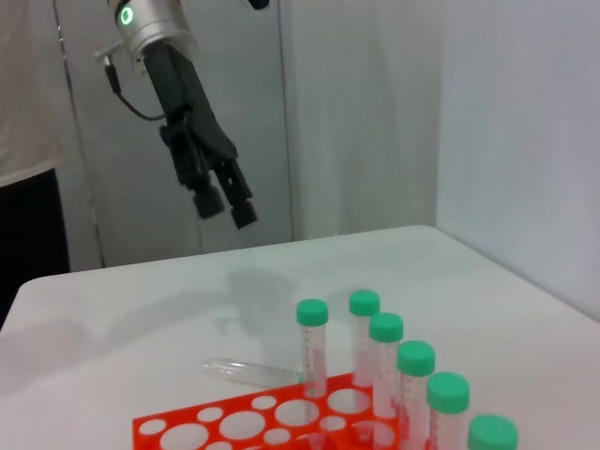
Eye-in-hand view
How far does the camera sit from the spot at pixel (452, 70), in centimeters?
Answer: 82.8 cm
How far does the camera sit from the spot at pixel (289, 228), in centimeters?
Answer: 218.3 cm
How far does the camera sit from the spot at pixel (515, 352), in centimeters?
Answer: 55.1 cm
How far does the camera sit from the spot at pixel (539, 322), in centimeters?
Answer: 60.6 cm
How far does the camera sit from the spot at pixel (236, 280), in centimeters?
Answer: 72.1 cm
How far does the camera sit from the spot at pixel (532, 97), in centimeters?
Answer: 66.7 cm
